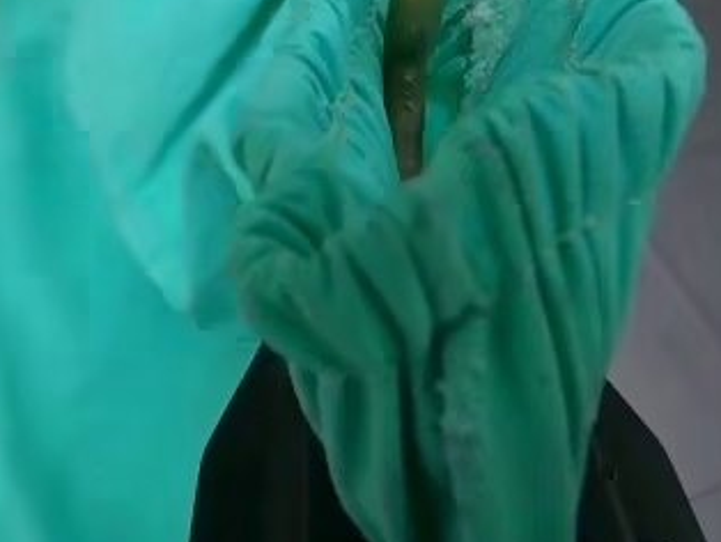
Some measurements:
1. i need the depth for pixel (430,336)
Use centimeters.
The camera depth at pixel (430,336) is 6.5 centimetres.
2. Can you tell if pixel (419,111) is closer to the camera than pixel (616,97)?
No.
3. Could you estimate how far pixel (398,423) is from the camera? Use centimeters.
Seen from the camera, pixel (398,423) lies at a depth of 6.6 centimetres.
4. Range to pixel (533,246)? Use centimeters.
Pixel (533,246) is at a depth of 6.4 centimetres.
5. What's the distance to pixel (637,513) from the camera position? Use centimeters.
The estimated depth of pixel (637,513) from the camera is 6.9 centimetres.
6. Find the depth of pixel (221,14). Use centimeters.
From the lens, pixel (221,14) is about 12.1 centimetres away.
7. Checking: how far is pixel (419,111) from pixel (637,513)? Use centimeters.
Between pixel (419,111) and pixel (637,513), the distance is 4.5 centimetres.
